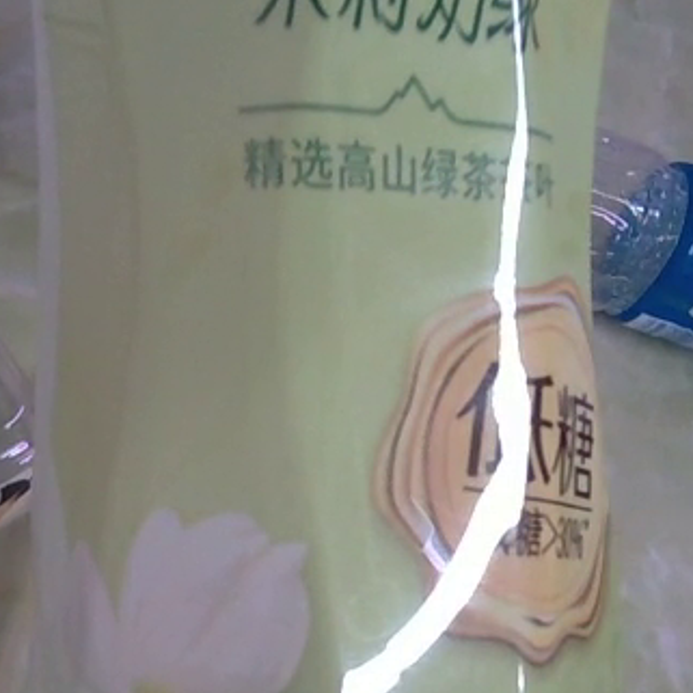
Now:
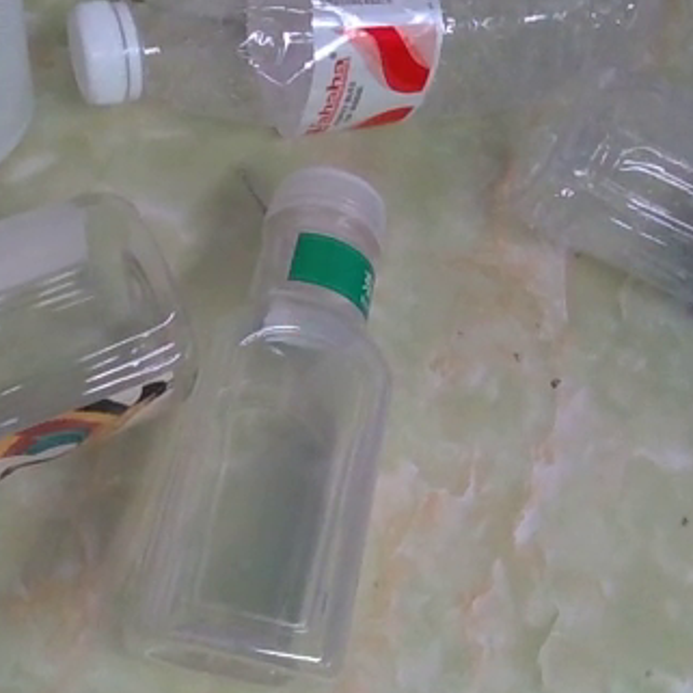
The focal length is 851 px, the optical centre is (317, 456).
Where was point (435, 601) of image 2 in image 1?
hidden
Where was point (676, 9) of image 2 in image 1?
hidden
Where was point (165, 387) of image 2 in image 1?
[28, 485]
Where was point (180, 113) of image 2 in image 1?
[32, 181]
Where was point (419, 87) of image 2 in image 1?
hidden
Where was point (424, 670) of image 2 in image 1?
out of view
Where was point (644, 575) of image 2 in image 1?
hidden
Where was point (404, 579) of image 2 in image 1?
hidden
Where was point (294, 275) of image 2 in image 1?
hidden
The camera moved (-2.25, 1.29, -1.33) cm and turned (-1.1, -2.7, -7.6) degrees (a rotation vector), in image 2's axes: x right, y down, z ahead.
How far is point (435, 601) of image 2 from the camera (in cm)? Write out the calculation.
Match in image 1: hidden, so can't triangulate
Depth: about 28.6 cm
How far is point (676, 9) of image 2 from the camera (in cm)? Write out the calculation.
Match in image 1: hidden, so can't triangulate
Depth: about 41.9 cm
